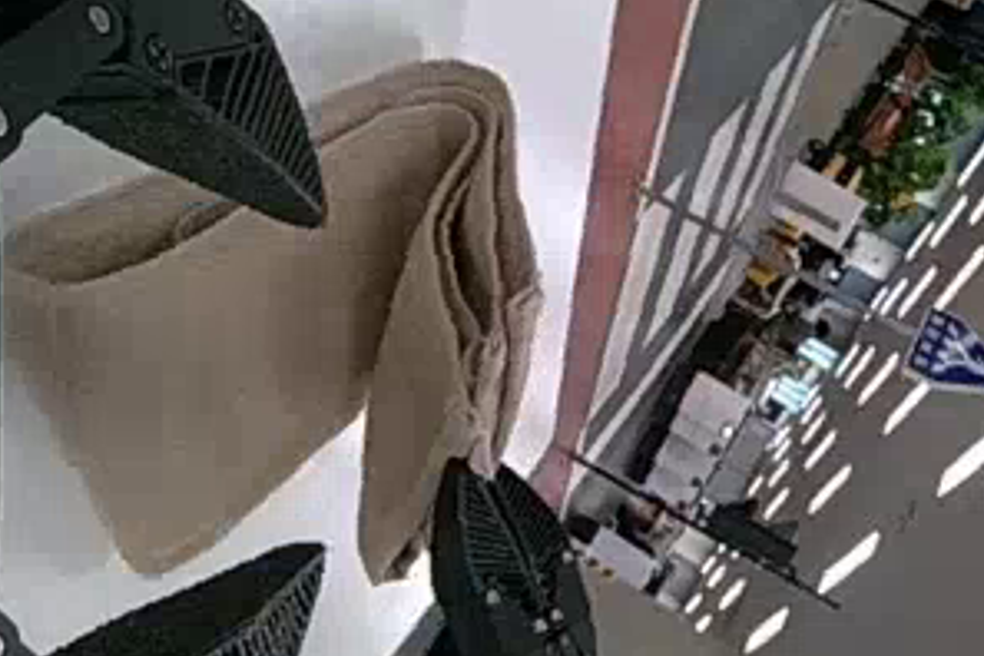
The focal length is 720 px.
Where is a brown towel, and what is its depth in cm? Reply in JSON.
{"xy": [210, 326], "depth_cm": 28.6}
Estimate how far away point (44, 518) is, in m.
0.28
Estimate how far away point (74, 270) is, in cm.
22.8
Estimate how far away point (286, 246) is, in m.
0.30
